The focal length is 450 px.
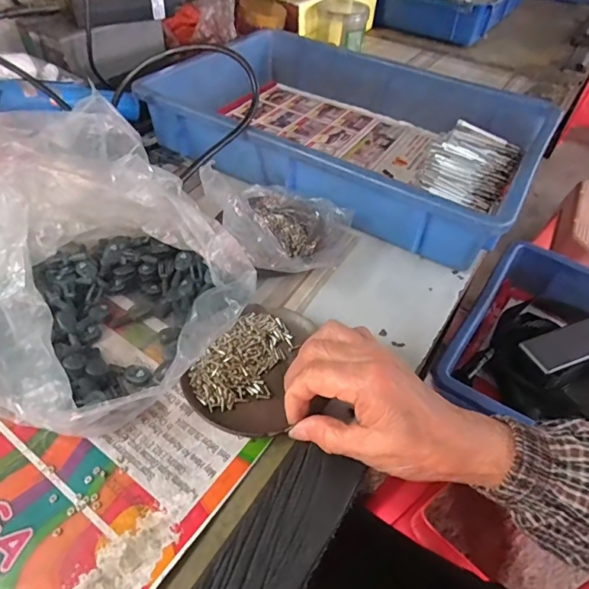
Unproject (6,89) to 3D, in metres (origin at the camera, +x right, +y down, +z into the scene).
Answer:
(-0.309, -0.219, 0.478)

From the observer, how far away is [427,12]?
2.917ft

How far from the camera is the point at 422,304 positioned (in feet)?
1.362

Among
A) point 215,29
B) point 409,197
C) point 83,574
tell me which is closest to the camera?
point 83,574

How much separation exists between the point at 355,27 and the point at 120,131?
1.678ft

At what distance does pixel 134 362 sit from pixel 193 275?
9.0cm

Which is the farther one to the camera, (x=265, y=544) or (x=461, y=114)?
(x=461, y=114)

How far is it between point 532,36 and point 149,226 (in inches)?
45.95

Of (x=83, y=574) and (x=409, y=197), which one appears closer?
(x=83, y=574)

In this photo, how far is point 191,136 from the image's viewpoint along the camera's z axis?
0.510m

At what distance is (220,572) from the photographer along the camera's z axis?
0.250 metres

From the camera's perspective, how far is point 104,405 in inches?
10.28

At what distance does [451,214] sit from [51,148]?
361 mm

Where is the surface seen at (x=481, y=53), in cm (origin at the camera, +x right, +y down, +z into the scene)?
(38.0, -49.1, 90.8)

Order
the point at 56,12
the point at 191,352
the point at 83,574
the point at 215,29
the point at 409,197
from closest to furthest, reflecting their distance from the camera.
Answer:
the point at 83,574 < the point at 191,352 < the point at 409,197 < the point at 56,12 < the point at 215,29

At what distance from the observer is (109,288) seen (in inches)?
15.16

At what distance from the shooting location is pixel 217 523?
0.275m

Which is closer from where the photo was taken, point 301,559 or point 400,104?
point 301,559

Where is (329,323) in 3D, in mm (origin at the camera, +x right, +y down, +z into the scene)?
(24, 21, 312)

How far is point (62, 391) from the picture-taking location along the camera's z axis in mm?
299

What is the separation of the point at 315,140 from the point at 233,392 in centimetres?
39.5

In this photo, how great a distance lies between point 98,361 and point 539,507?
312mm

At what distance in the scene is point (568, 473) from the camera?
10.26 inches
